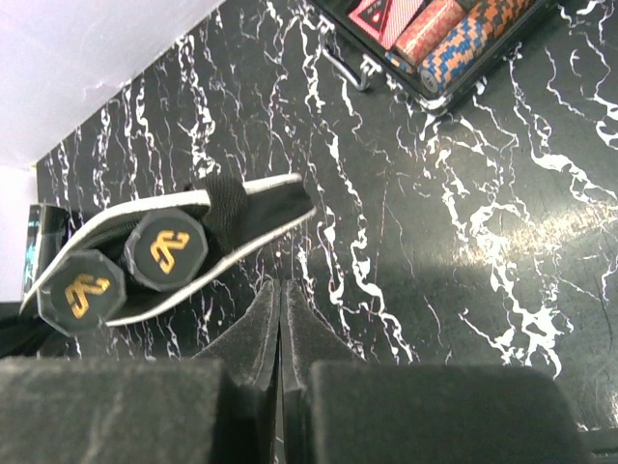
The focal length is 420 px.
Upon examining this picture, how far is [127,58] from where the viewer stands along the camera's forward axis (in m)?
0.750

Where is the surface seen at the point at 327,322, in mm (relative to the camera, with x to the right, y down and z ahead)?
(22, 109, 505)

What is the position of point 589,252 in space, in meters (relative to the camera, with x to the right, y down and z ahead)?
(0.250, 0.019, 0.384)

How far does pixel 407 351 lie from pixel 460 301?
7.7 centimetres

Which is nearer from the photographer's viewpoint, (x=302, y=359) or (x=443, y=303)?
(x=302, y=359)

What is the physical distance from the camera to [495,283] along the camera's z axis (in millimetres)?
419

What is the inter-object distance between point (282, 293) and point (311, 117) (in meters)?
0.463

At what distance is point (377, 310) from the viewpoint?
1.561 feet

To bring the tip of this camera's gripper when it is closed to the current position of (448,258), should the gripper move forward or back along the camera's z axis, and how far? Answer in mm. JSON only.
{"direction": "forward", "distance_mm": 296}

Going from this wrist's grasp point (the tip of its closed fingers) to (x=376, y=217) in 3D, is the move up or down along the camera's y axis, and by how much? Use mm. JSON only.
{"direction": "up", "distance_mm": 39}

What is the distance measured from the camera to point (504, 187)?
1.403 ft

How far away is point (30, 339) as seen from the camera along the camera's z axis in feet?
1.102

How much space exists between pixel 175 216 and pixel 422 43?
38.9 centimetres

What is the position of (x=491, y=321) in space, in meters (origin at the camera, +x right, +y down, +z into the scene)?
(0.177, 0.087, 0.416)

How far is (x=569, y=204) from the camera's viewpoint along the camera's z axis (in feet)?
1.302

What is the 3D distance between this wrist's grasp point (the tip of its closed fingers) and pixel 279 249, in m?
0.407

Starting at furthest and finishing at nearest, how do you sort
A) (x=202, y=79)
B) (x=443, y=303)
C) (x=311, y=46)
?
(x=202, y=79) → (x=311, y=46) → (x=443, y=303)

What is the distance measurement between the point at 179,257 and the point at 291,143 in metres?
0.432

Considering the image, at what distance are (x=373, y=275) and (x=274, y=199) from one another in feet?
1.055

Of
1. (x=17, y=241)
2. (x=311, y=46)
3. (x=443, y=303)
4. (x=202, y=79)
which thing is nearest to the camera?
(x=443, y=303)

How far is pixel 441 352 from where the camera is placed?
434mm

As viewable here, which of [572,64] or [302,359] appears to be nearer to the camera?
[302,359]

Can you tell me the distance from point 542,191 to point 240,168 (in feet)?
1.265

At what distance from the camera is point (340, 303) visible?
1.638 ft

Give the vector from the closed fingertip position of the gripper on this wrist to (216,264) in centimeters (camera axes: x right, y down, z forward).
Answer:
(-2.7, -0.8, 1.9)

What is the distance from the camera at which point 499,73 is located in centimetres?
44.5

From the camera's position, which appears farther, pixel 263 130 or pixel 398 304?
pixel 263 130
